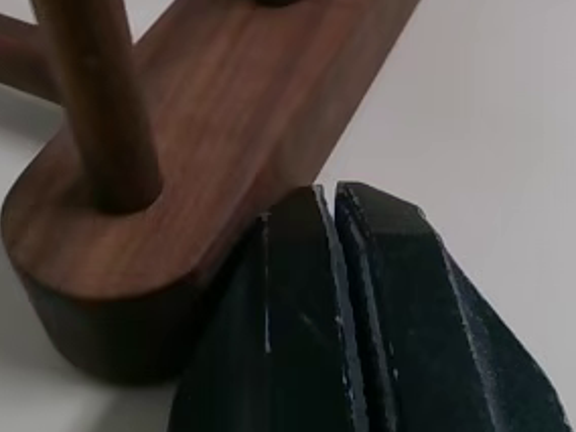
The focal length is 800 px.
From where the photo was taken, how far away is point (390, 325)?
6.9 cm

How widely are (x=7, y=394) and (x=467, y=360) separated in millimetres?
59

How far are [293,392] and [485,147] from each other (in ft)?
0.230

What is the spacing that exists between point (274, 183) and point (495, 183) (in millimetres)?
39

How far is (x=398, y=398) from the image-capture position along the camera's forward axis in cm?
6.3

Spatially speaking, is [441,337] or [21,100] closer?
[441,337]

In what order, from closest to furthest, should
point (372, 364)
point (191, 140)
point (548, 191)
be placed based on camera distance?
1. point (372, 364)
2. point (191, 140)
3. point (548, 191)

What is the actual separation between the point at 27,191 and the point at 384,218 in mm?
40

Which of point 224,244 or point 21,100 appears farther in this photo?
point 21,100

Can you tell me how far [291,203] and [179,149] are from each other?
0.014 meters

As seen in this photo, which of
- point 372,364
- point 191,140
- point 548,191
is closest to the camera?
point 372,364

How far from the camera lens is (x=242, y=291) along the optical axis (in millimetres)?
78

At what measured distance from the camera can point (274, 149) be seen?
0.299 ft

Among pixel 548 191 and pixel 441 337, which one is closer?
pixel 441 337

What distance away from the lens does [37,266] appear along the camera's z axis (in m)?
0.082

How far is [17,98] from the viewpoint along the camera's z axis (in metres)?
0.127

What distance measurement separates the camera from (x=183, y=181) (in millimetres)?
88

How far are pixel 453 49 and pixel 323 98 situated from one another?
4.1cm

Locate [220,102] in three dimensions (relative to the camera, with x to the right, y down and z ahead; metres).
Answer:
(-0.008, -0.014, 0.095)

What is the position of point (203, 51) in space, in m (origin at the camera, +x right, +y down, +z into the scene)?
(-0.011, -0.021, 0.100)

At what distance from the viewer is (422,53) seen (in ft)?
0.441

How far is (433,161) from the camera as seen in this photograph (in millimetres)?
120

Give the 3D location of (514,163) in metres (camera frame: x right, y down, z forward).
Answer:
(0.033, -0.008, 0.120)
